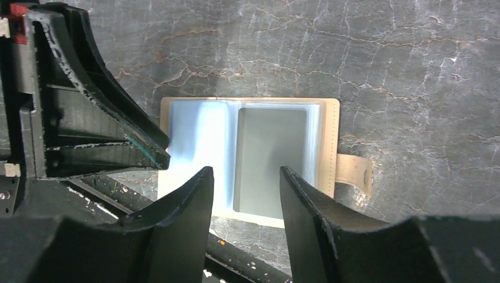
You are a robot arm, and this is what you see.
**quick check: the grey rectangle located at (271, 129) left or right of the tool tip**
right

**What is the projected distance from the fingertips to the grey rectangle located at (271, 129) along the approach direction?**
roughly 2.2 inches

